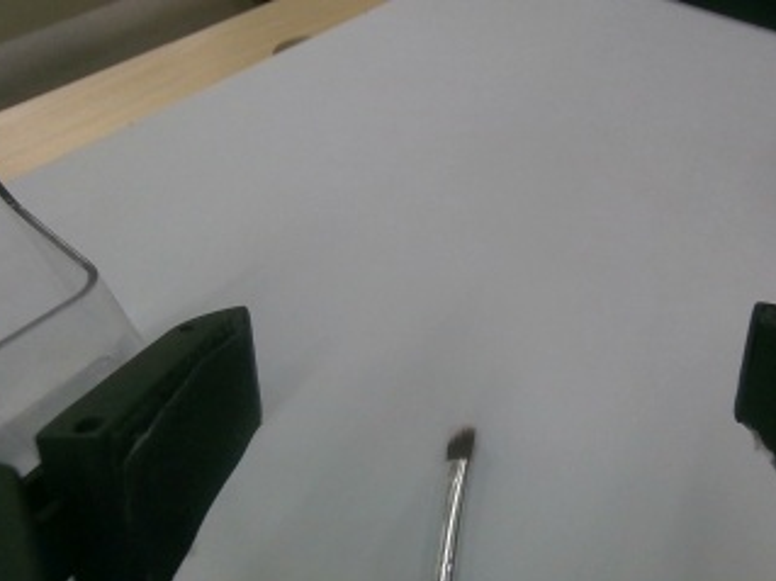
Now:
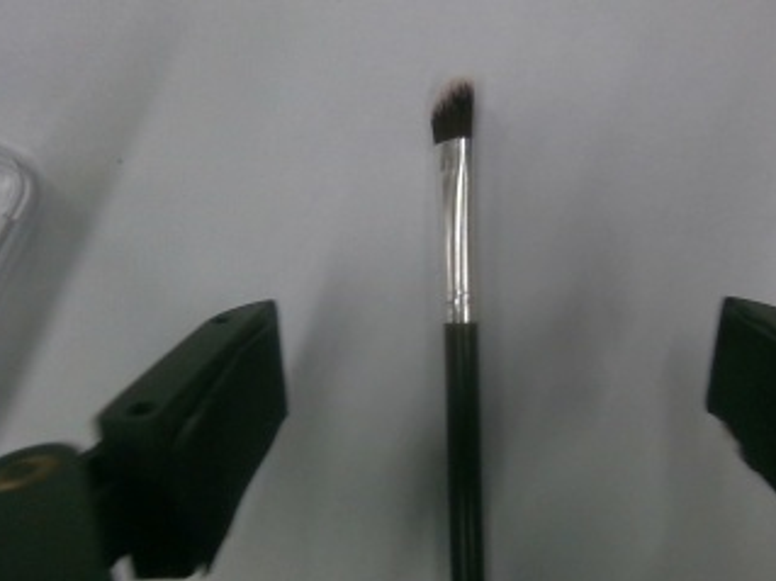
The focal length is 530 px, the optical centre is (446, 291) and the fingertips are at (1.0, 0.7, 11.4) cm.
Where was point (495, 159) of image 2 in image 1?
[483, 478]
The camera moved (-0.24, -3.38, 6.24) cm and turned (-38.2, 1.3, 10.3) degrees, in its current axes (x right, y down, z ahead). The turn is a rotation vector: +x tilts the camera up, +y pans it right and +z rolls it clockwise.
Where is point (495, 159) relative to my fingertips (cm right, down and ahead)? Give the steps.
In image 1: (483, 478)
Lens distortion: small
With the camera's turn undone = (483, 478) rotated by (38.2, -1.3, -10.3) degrees = (470, 104)
Shift in y = 104 - 159 = -55 px
Pixels from centre = 104 - 291 = -187 px
Depth = (focal length * move down - pixels from centre * move ahead) / shift = (530 * (-3.38) - (-187) * 6.24) / (-55) = (-1791.4 - (-1166.88)) / (-55) = -624.52 / (-55) = 11.4 cm
Right of the camera = (x - centre x) * depth / focal length = (495 - 446) * 11.4 / 530 = 1.1 cm
Down from the camera = (y - centre y) * depth / focal length = (159 - 291) * 11.4 / 530 = -2.8 cm
Offset = (right, down, depth) - fingertips = (1.1, -2.8, 11.4) - (1.0, 0.7, 11.4) = (0.1, -3.5, 0.0) cm
If I closed now, would that point be between the fingertips? no
